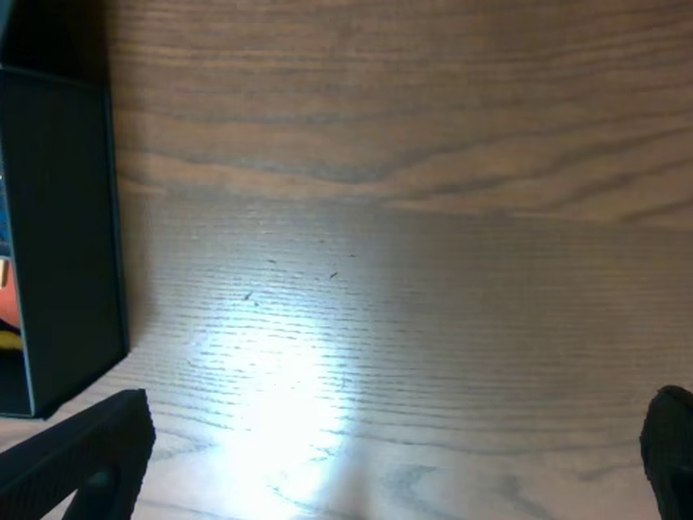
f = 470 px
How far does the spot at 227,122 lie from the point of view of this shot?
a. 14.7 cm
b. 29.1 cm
b. 29.1 cm
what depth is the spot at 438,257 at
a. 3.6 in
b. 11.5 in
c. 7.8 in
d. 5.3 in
b. 11.5 in
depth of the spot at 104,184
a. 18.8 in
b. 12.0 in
b. 12.0 in
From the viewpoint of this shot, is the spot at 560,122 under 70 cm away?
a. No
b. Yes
b. Yes
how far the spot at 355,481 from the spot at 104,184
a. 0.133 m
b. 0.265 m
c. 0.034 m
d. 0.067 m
b. 0.265 m
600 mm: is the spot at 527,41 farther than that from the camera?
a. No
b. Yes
a. No
